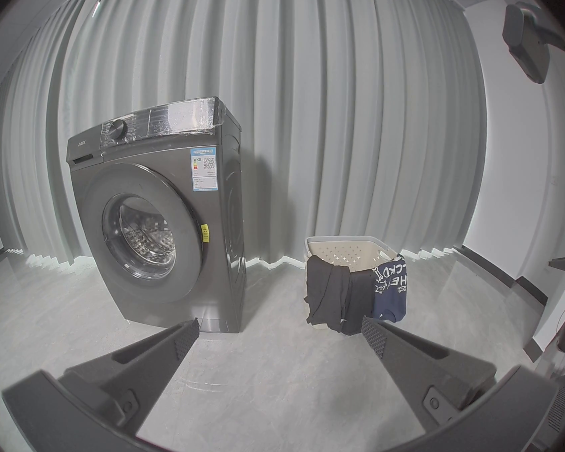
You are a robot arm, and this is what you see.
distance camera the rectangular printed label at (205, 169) 404mm.
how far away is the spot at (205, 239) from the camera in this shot 470mm.
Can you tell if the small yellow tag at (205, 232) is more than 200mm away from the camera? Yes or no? Yes.
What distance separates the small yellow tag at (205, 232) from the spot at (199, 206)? 76mm.
